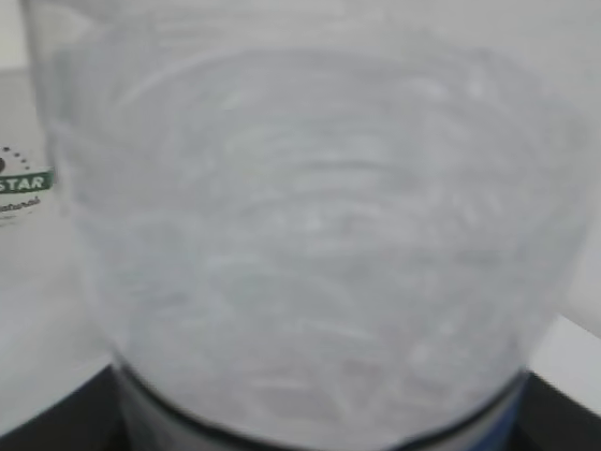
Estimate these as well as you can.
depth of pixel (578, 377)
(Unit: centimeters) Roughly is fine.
39 cm
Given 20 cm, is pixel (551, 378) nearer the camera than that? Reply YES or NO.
NO
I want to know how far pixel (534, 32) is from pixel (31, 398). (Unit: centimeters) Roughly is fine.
40 cm
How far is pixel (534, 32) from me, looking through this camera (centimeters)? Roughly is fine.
36 cm
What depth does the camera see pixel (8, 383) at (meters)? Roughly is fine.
0.34 m
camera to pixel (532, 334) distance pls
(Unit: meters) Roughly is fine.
0.42 m
